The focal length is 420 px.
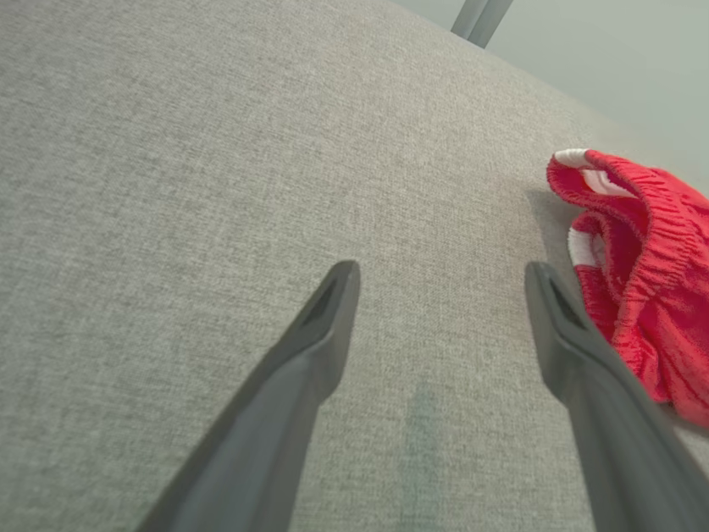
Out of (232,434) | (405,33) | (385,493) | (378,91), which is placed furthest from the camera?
(405,33)

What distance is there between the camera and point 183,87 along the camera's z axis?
0.176 m

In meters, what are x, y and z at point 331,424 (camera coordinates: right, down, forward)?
(-0.006, 0.046, 0.125)

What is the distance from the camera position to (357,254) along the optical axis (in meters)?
0.157

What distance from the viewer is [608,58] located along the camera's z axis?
0.630m

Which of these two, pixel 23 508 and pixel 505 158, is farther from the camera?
pixel 505 158

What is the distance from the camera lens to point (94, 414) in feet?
0.368

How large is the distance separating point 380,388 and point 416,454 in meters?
0.023

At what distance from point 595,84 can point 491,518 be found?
2.553 ft

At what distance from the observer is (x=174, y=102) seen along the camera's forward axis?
0.170m

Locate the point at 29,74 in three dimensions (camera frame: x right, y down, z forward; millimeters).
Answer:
(-111, -66, 156)

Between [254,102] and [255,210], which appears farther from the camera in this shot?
[254,102]

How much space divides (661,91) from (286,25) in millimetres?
751

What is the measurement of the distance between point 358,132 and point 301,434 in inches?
6.04

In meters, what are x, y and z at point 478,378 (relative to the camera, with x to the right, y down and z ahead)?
(0.045, 0.041, 0.146)

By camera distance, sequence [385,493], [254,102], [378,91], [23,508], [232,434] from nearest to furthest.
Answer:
[232,434]
[23,508]
[385,493]
[254,102]
[378,91]

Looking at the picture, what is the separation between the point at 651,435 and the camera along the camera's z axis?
57mm

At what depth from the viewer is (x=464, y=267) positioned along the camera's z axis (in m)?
0.170

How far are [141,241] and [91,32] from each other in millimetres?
103

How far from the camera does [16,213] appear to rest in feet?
0.426

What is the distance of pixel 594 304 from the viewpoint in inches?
7.13

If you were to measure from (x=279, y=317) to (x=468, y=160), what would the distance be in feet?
0.443
